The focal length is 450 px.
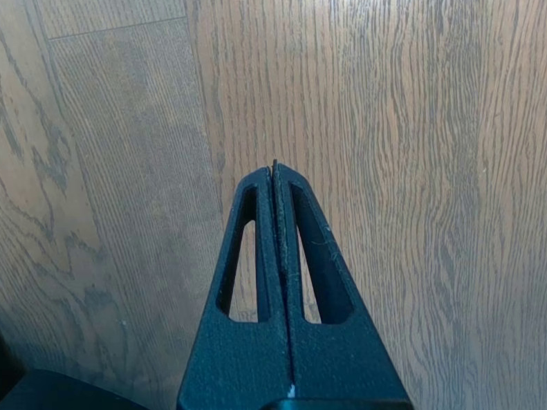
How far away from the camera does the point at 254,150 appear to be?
42.4 cm

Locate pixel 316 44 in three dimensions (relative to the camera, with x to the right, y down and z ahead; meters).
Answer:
(0.036, -0.140, 0.391)

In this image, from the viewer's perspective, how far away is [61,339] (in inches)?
19.68

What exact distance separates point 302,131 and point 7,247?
0.331 m

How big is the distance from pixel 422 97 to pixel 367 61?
0.060m

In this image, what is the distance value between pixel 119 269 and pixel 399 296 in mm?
302

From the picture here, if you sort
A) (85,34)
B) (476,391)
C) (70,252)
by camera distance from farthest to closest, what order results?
(476,391) > (70,252) > (85,34)

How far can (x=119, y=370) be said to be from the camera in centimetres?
51.9

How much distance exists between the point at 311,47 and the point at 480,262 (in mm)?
284

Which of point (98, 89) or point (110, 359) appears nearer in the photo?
point (98, 89)

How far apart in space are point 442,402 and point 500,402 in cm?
6.9

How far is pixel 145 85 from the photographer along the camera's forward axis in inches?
15.63

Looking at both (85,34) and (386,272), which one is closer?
(85,34)

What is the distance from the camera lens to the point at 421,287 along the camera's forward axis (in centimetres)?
49.3

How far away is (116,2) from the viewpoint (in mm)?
369

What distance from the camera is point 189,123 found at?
16.23 inches

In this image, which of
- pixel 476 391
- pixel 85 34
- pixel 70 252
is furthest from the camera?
pixel 476 391

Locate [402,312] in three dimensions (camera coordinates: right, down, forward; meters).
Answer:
(0.140, 0.117, 0.504)

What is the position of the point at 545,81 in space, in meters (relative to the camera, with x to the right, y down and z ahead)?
(0.241, -0.110, 0.416)

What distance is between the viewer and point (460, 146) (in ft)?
1.422

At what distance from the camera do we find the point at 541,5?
1.280ft

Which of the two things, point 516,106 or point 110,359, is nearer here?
point 516,106

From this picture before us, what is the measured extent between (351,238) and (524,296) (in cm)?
20.6
